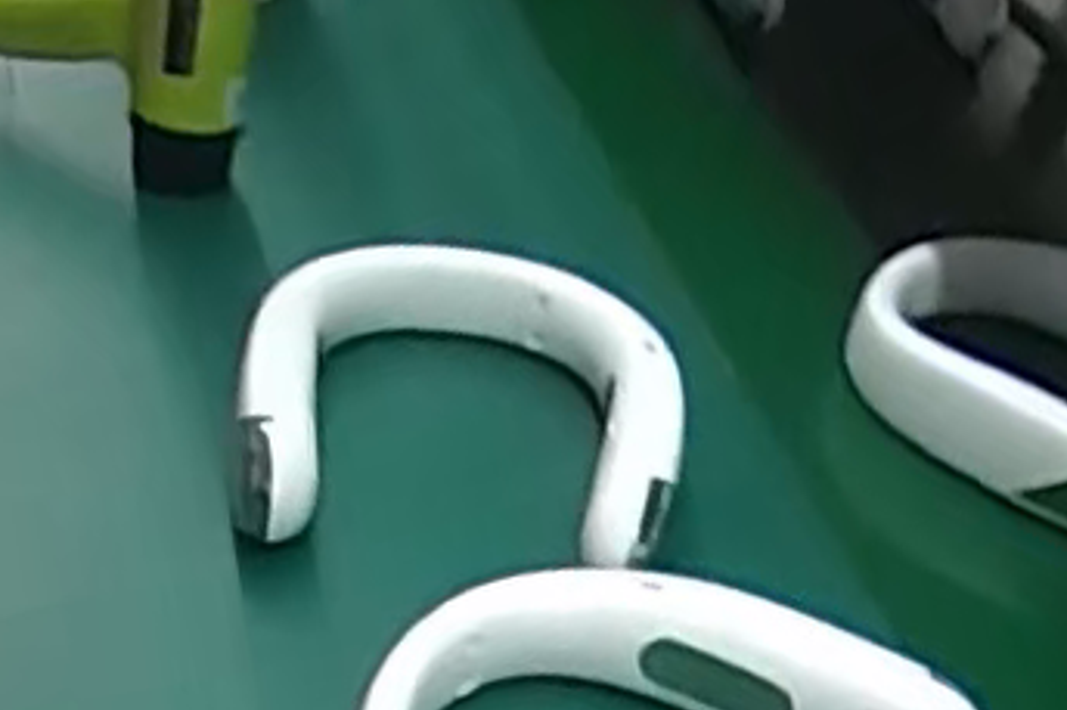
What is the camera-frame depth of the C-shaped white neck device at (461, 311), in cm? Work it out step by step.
Edge pixels: (234, 406), (685, 406)
Actual size across the line of sight ≈ 19.1 cm
Size in pixels = 685 - 234 = 451 px
Focal length ≈ 1840 px
Depth = focal length * actual size / size in pixels = 1840 * 19.1 / 451 = 77.9 cm
